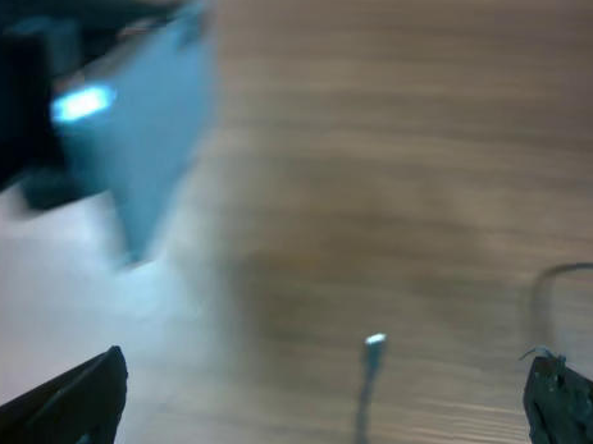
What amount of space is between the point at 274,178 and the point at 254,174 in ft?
0.08

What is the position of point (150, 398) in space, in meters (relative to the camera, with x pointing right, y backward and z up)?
(-0.145, -0.423, -0.176)

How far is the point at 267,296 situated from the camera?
432 millimetres

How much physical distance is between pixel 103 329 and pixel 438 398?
348mm

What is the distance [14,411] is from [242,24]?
0.54 meters

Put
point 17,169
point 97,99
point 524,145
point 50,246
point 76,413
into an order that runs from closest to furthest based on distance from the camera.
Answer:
point 76,413, point 97,99, point 17,169, point 524,145, point 50,246

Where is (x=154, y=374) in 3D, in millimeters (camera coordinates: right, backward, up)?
(-143, -429, -154)

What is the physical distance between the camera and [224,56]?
522 mm

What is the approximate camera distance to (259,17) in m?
0.53

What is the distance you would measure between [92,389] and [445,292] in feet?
1.22

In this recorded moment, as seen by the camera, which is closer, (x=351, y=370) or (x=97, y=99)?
(x=97, y=99)

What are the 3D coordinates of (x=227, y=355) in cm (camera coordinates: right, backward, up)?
(-6.8, -42.2, -13.4)

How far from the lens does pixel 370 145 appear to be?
459 millimetres

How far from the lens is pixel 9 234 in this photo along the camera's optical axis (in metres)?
0.50

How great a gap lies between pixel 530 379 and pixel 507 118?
1.385 ft

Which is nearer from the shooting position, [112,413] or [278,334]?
[112,413]

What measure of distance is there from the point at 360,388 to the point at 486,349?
12.6 cm

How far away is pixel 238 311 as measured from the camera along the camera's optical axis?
1.419 feet

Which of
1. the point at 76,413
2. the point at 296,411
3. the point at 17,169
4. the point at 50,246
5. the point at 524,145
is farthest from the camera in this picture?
the point at 50,246

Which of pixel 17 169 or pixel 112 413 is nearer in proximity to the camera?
pixel 112 413

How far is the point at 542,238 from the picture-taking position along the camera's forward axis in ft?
1.32

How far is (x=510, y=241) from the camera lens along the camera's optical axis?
40.7 cm

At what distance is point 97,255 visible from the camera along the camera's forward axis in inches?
18.69
